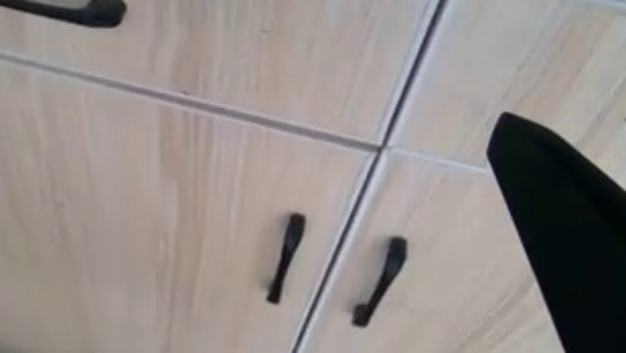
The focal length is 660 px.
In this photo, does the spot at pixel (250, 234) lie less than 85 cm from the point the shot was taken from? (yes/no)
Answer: yes
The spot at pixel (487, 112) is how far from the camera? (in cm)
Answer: 37.8 cm
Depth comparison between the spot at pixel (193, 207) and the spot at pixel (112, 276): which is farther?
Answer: the spot at pixel (112, 276)
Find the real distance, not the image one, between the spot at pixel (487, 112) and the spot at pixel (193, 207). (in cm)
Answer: 23.1 cm
